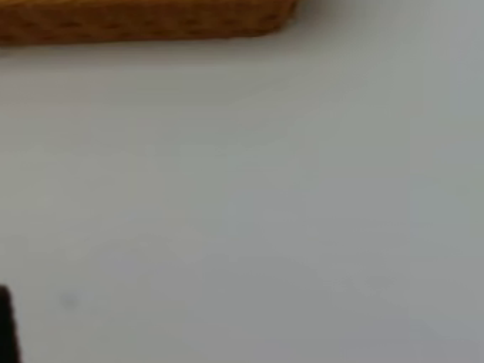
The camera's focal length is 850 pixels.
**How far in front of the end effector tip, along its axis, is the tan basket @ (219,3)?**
36.8 centimetres

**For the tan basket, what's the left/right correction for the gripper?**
left 5.7 centimetres

